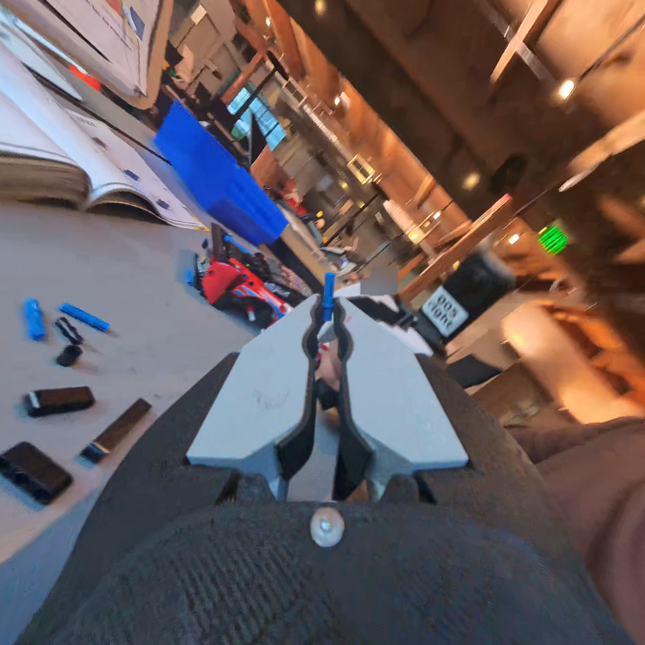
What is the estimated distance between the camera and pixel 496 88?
328.4 cm

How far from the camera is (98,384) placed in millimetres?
149

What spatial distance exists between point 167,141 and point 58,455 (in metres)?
0.738

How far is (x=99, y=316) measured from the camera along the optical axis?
0.182 m

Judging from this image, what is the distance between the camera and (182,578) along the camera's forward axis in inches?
1.74

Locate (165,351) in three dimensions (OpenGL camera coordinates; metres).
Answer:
(-0.109, -0.021, -0.204)

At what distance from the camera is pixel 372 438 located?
0.068 meters

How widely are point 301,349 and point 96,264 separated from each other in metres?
0.203

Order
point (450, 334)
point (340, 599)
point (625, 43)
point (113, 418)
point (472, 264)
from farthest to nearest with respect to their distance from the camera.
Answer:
point (625, 43) → point (450, 334) → point (472, 264) → point (113, 418) → point (340, 599)

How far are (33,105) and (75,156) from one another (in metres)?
0.048

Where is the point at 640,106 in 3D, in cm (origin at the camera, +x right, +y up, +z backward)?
(272.1, 184.0, -240.9)

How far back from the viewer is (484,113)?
3.605 metres

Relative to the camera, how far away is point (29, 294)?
15.6 cm

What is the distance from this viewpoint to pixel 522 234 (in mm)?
4245

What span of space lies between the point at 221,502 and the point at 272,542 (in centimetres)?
1.6

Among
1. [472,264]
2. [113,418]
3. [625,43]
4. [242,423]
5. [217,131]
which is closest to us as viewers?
[242,423]

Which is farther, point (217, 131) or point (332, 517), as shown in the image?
point (217, 131)

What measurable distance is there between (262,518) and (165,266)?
0.297 m

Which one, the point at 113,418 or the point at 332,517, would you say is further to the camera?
the point at 113,418

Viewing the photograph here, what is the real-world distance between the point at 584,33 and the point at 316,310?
3.929m

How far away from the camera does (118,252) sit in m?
0.247

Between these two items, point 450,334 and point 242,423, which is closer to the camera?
point 242,423

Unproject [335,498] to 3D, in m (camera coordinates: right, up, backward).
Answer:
(0.012, -0.152, -0.245)
